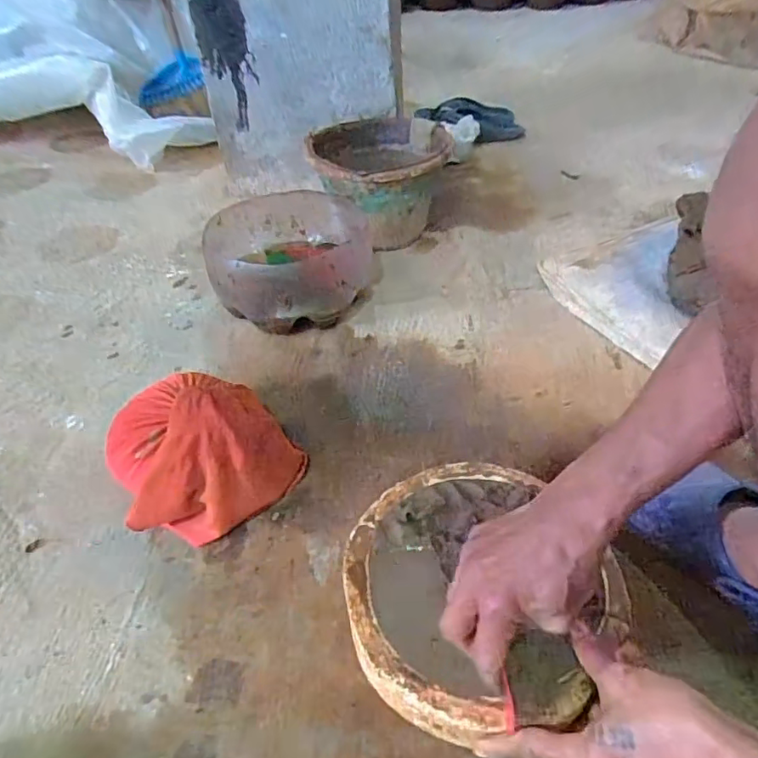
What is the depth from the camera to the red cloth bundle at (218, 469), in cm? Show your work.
Opposite edges: (126, 525), (281, 426)
True span across the view ≈ 20.3 cm
Apparent span = sqrt((281 - 126)^2 + (525 - 426)^2) = 184 px
Focal length ≈ 550 px
Depth = focal length * true span / apparent span = 550 * 20.3 / 184 = 60.7 cm
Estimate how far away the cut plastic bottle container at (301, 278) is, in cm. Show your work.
Opposite edges: (204, 261), (374, 261)
True span across the view ≈ 26.6 cm
Apparent span = 374 - 204 = 170 px
Depth = focal length * true span / apparent span = 550 * 26.6 / 170 = 86.1 cm
